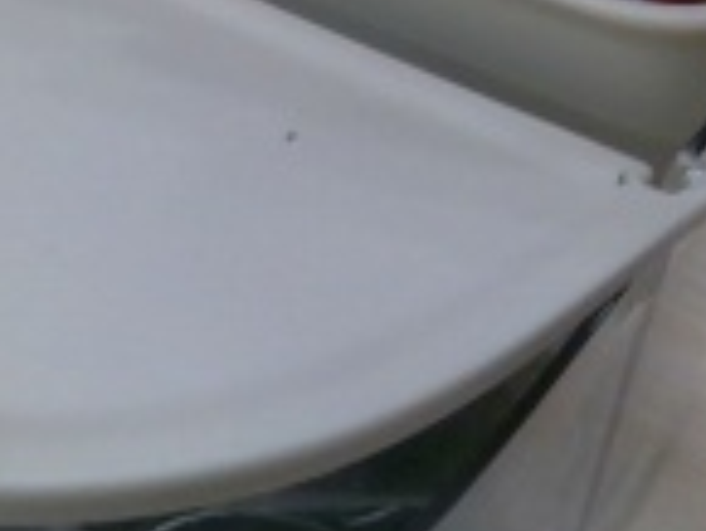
farther object (pixel x=572, y=250 | pixel x=479, y=51)	pixel x=479, y=51
pixel x=528, y=528 z distance from camera (millimeters)	138
camera-to-pixel x=596, y=109 distance (millimeters)	116
